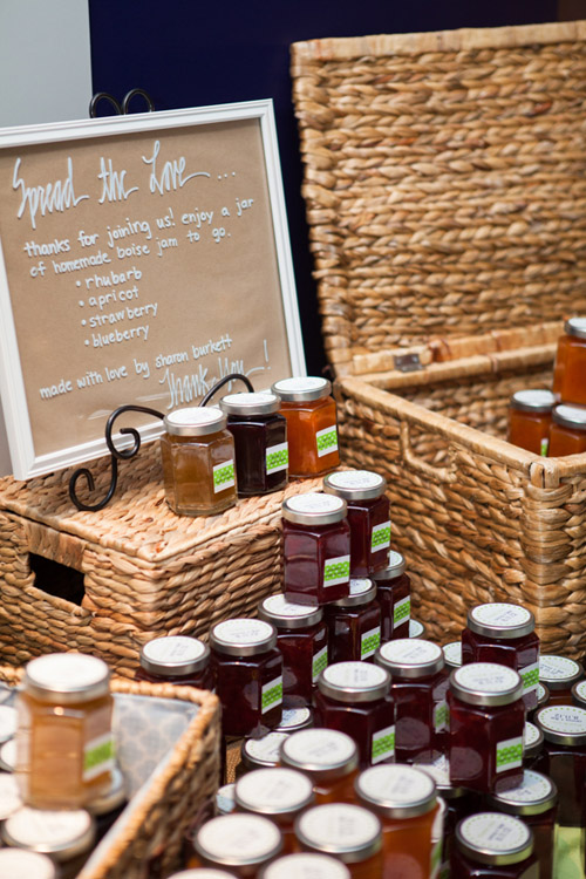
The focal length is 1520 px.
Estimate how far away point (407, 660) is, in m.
1.193
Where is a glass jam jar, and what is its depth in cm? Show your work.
Pixel: (65, 731)
Edges: (61, 808), (68, 653)
Span in the image = √((68 − 61)² + (808 − 653)²) = 155 px
Actual span ≈ 9.9 cm
Distance = focal length × actual span ÷ span in the image = 1520 × 9.9 ÷ 155 = 97.1 cm
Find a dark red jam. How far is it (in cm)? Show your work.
Pixel: (315, 549)
Edges: (314, 492), (317, 604)
Span in the image = √((317 − 314)² + (604 − 492)²) = 112 px
Actual span ≈ 9.2 cm
Distance = focal length × actual span ÷ span in the image = 1520 × 9.2 ÷ 112 = 124.9 cm
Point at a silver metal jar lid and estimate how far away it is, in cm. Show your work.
Pixel: (486, 683)
Edges: (450, 681), (522, 687)
Span in the image = √((522 − 450)² + (687 − 681)²) = 72 px
Actual span ≈ 5.4 cm
Distance = focal length × actual span ÷ span in the image = 1520 × 5.4 ÷ 72 = 114.0 cm
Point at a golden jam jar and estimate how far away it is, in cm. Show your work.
Pixel: (198, 462)
Edges: (193, 407), (203, 515)
Span in the image = √((203 − 193)² + (515 − 407)²) = 108 px
Actual span ≈ 9.4 cm
Distance = focal length × actual span ÷ span in the image = 1520 × 9.4 ÷ 108 = 132.3 cm
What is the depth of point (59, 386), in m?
1.322
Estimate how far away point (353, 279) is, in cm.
164.9
